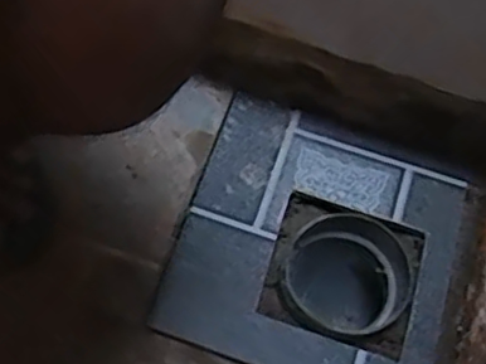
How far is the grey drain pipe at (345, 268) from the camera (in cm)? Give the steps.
Opposite edges: (277, 278), (413, 277)
True size ≈ 10.8 cm
Size in pixels = √((413 - 277)² + (278 - 277)²) = 136 px
Focal length ≈ 760 px
Distance from the camera = focal length · true size / size in pixels = 760 · 10.8 / 136 = 60.4 cm
